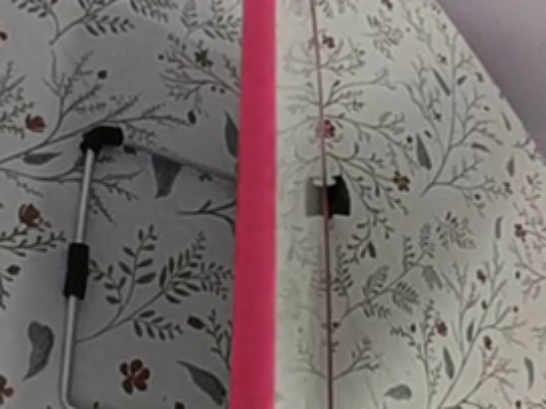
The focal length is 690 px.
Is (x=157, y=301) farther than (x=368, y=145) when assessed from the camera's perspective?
No

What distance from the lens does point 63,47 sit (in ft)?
1.222

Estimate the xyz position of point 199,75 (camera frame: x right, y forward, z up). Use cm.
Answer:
(-4.7, 43.1, 8.3)

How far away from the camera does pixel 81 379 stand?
0.300 meters

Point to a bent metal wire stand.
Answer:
(75,293)

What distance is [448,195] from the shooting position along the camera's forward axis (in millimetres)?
552

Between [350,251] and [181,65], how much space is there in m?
0.163

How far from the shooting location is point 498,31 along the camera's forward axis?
2.385ft

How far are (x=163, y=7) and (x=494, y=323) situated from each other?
34.5cm

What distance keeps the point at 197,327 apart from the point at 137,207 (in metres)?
0.071

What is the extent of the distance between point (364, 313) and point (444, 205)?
0.499ft

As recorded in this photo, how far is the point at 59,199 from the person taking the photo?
1.089 feet

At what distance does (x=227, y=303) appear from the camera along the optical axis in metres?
0.370

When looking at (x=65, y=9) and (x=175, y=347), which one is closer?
(x=175, y=347)

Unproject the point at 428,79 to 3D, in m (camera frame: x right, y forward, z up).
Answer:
(0.143, 0.612, 0.115)

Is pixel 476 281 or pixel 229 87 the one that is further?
pixel 476 281

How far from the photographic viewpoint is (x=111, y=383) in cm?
30.8

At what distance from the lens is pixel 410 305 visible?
465 millimetres
